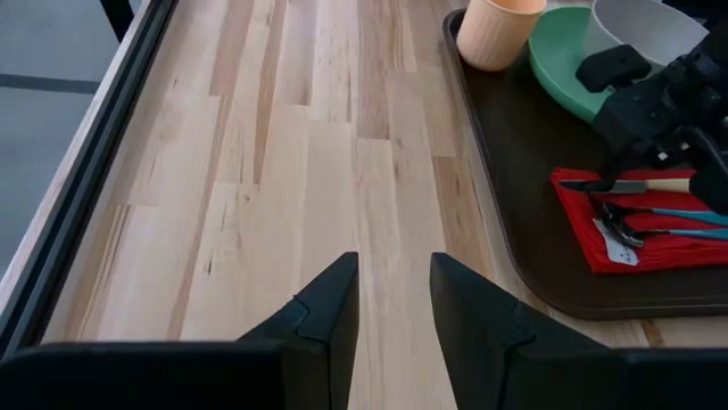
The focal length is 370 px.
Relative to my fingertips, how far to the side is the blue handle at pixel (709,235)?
0.352 meters right

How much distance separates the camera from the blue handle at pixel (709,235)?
0.386 meters

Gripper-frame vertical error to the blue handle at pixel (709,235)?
0.103 meters down

